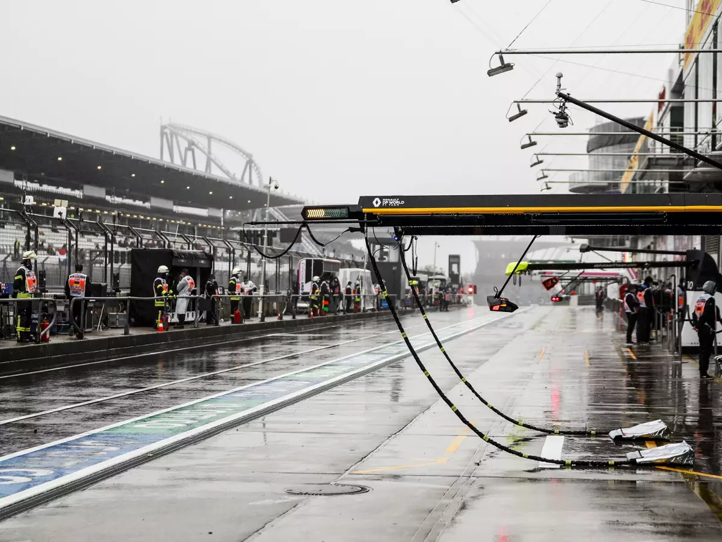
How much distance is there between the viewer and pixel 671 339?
28.7m

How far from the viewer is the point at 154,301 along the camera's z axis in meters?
29.9

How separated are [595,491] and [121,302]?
23.0 m

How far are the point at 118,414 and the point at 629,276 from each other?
37314mm

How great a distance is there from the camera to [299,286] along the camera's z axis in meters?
51.7

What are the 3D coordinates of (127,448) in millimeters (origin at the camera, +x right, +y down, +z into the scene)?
(-2528, 1916, 10359)

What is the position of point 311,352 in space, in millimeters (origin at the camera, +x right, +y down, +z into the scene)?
(-1328, 2181, 25625)

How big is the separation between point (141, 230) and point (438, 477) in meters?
25.1

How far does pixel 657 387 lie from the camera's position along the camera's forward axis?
17391mm

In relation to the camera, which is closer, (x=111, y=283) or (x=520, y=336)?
(x=111, y=283)

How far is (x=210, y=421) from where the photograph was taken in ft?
40.9

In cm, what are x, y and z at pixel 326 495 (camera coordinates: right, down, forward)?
(-29, 188, 802)

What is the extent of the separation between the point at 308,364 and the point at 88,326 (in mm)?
7492

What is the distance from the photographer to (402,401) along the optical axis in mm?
14977

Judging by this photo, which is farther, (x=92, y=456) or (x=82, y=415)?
(x=82, y=415)

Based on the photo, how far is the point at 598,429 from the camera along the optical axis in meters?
12.1

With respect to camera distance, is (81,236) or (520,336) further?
(520,336)

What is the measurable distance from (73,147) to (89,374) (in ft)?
185

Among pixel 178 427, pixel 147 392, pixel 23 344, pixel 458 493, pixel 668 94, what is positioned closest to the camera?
pixel 458 493

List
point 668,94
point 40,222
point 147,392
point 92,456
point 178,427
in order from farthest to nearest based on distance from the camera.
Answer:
point 668,94 > point 40,222 > point 147,392 > point 178,427 > point 92,456

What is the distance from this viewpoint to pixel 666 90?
169 feet

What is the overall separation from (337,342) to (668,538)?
2362 cm

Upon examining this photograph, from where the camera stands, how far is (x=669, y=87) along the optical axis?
50.1 m
